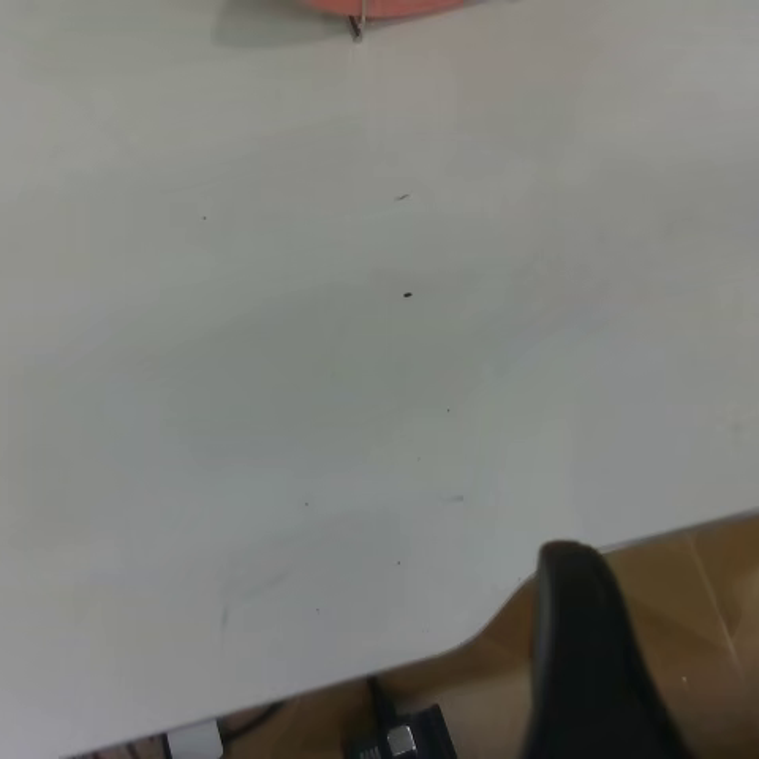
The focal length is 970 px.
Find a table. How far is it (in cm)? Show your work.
Position in the image: (332, 397)
Endpoints: (362, 45), (362, 674)
Span in pixels = 674 − 45 = 629 px
Real span ≈ 30.7 cm
Depth = focal length × real span / span in pixels = 970 × 30.7 / 629 = 47.3 cm
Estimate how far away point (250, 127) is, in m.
0.48
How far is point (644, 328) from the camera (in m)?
0.44
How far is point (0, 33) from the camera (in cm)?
50.2
